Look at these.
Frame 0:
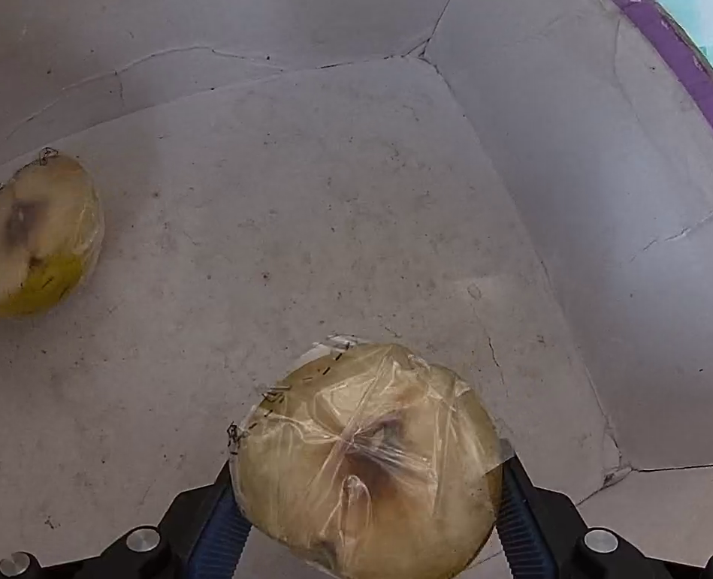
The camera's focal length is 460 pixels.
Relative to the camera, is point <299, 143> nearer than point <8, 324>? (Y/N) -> N
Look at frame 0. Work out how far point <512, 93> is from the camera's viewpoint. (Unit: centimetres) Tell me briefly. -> Looks like 19.1 centimetres.
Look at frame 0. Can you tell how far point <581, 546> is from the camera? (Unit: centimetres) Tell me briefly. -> Roughly 6.4 centimetres.
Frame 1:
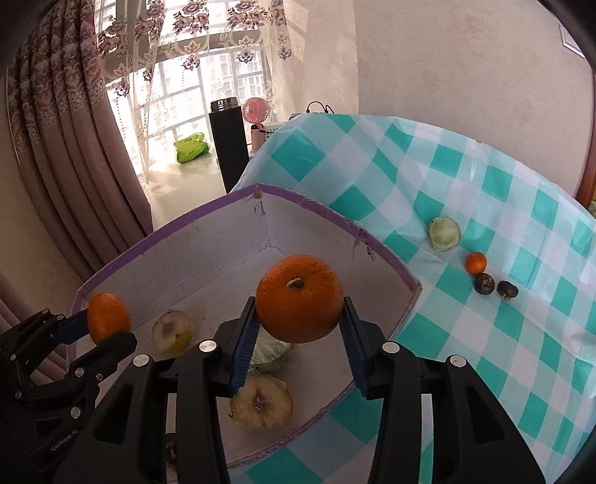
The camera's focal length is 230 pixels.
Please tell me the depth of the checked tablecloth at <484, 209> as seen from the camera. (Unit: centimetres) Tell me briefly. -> 30.6 centimetres, roughly.
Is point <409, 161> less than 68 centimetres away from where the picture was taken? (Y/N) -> Y
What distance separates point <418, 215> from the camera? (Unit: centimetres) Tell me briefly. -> About 36.9 centimetres from the camera.
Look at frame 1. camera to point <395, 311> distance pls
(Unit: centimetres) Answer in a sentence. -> I'd estimate 20.4 centimetres.
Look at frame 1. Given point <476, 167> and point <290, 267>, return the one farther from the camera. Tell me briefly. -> Point <476, 167>, by depth.
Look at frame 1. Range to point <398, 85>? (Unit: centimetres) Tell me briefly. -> 68.2 centimetres from the camera.
